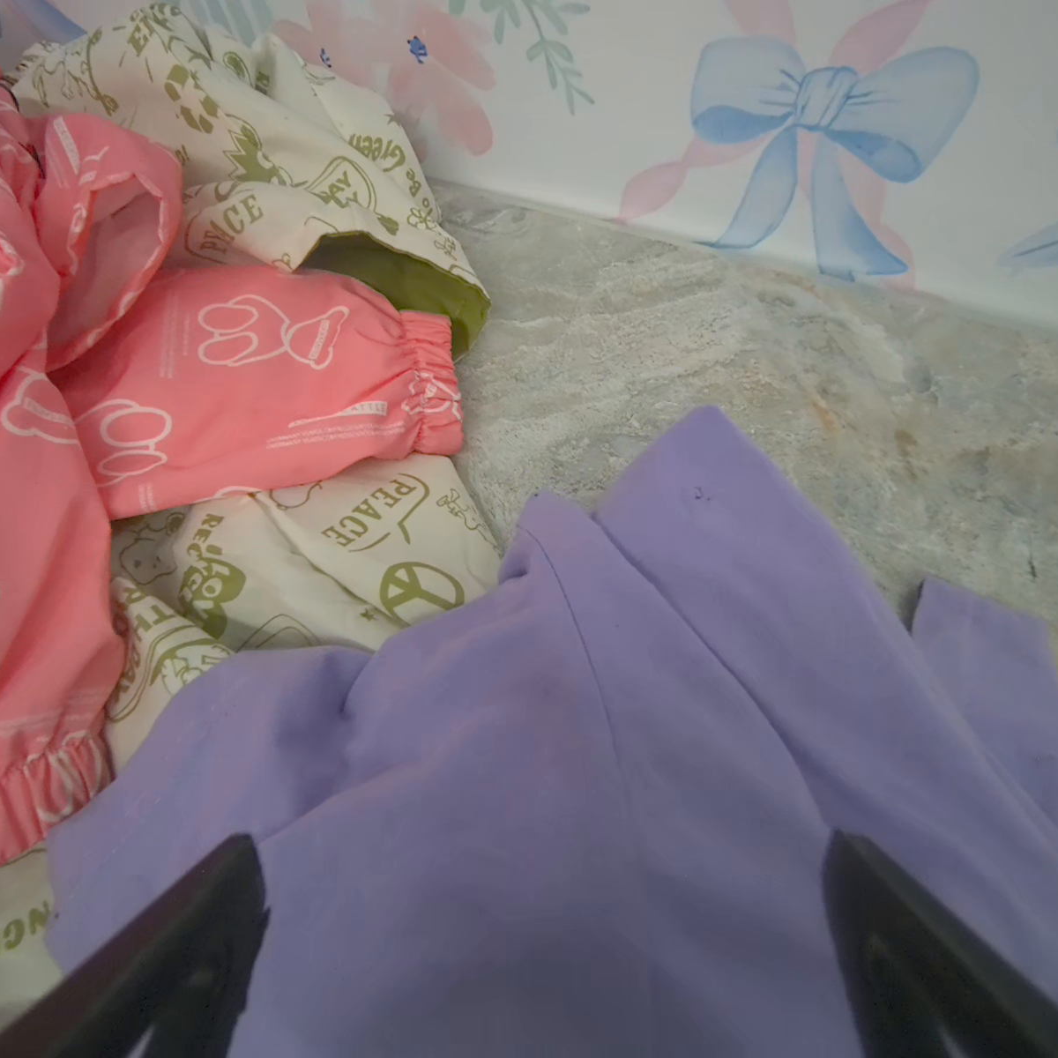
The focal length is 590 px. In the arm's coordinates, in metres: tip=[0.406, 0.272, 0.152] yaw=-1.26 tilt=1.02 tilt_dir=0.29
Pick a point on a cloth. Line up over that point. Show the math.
Cloth: at (300, 160)
Going straight down, the gripper lands at: (525, 893)
Gap right in the image ≈ -0.123 m
Gap up in the image ≈ 0.313 m
Image right, in the arm's axes = (cos(yaw), sin(yaw)) = (cos(-1.26), sin(-1.26)) = (0.306, -0.952)
Image up, in the arm's axes = (-sin(yaw), cos(yaw)) = (0.952, 0.306)
Move = gap right × image right + gap up × image up = -0.123 × (0.306, -0.952) + 0.313 × (0.952, 0.306) = (0.260, 0.213) m
Target = tip + move = (0.406, 0.272) + (0.260, 0.213) = (0.666, 0.485) m
Distance to move = √(0.260² + 0.213²) = 0.336 m
Lined up before moving (within 0.02 m)? 0.336 ≥ 0.02, so no
